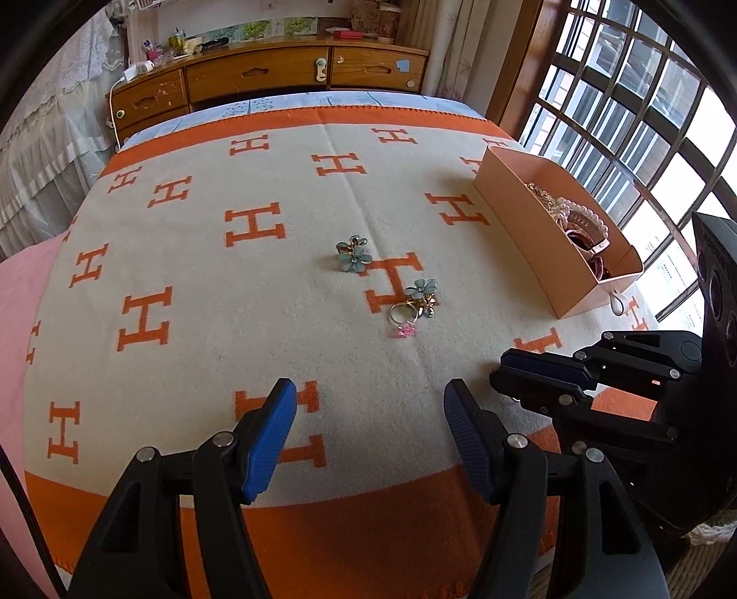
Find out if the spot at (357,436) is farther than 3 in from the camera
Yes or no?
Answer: yes
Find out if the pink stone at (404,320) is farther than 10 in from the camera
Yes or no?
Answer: no
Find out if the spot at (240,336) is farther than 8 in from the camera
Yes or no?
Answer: no
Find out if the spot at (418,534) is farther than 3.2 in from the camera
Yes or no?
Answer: yes
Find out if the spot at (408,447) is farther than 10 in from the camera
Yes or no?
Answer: no
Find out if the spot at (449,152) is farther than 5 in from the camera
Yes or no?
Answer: yes
